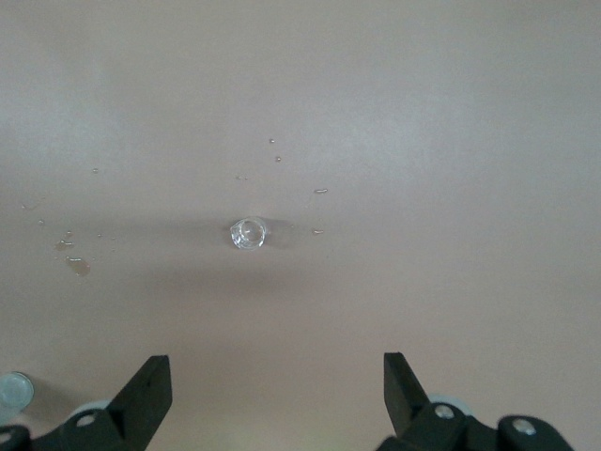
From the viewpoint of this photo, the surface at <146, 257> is 63 centimetres away.
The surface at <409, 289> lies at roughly 63 centimetres from the camera.
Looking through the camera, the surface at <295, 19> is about 57 centimetres away.
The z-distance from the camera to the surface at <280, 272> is 63 centimetres.
